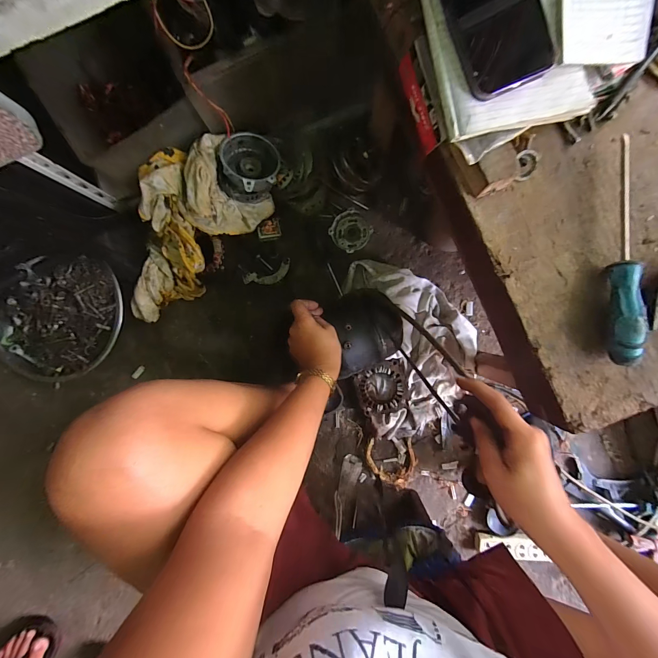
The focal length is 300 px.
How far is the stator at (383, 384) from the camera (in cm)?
65.9
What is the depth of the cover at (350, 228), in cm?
67.1
